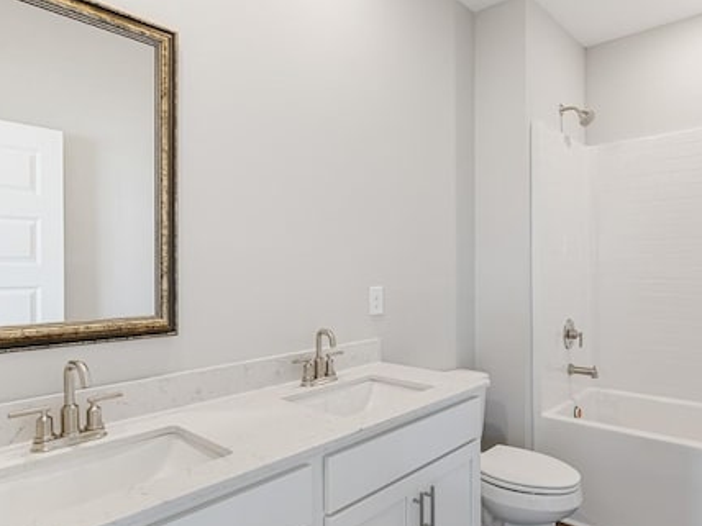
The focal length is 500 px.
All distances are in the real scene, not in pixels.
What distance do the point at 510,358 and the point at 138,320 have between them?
1.72 m

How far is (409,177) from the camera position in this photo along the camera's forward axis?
222cm

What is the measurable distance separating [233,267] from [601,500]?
1.96m

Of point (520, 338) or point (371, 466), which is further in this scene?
point (520, 338)

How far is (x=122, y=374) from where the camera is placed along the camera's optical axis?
1384 millimetres

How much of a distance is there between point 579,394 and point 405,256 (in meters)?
1.43

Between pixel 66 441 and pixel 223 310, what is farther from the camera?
pixel 223 310

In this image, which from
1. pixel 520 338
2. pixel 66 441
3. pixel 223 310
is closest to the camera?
pixel 66 441

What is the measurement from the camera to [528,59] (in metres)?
2.41

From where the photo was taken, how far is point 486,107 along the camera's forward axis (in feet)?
8.32

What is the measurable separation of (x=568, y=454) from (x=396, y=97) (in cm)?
184

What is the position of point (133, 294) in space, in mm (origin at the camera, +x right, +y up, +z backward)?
(-569, -83, -1408)

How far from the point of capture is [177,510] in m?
0.92

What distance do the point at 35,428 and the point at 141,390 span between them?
0.24 metres

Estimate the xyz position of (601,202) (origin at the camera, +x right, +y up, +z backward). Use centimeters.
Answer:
(154, 37, -296)

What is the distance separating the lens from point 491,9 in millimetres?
2526

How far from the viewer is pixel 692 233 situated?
2.59 meters

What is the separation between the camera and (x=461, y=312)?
249 centimetres

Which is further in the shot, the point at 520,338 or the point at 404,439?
the point at 520,338

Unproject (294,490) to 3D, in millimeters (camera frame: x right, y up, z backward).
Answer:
(-116, -484, -1087)

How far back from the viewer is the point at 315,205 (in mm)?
1834

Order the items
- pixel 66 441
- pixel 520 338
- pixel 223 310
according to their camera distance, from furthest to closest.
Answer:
1. pixel 520 338
2. pixel 223 310
3. pixel 66 441

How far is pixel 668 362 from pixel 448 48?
2097mm
